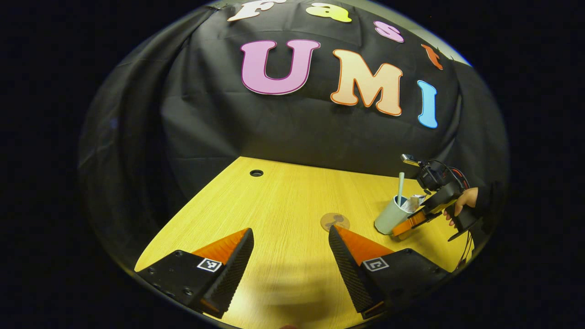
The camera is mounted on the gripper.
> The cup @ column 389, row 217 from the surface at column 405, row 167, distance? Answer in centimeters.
Around 49.5 cm
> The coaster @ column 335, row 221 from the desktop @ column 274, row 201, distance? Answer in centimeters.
Around 18.6 cm
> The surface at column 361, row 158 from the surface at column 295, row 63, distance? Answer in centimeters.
Around 54.0 cm
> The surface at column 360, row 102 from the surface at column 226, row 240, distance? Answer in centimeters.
Around 63.3 cm
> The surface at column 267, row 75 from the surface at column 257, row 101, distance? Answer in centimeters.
Around 12.5 cm
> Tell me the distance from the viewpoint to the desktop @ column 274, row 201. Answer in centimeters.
Around 41.5 cm
